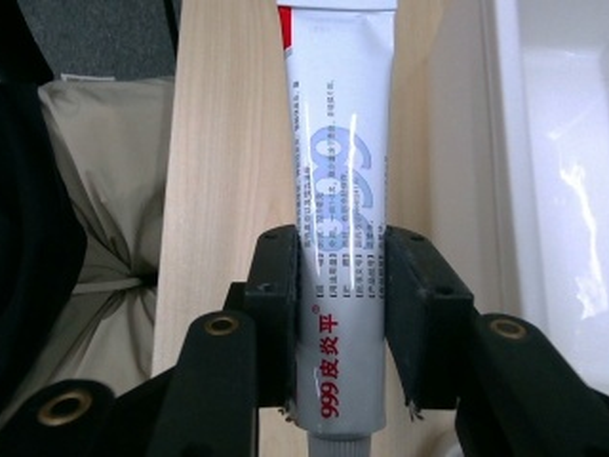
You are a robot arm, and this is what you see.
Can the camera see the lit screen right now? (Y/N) N
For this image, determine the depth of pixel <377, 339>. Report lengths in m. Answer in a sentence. In this image, the depth of pixel <377, 339> is roughly 0.092 m.
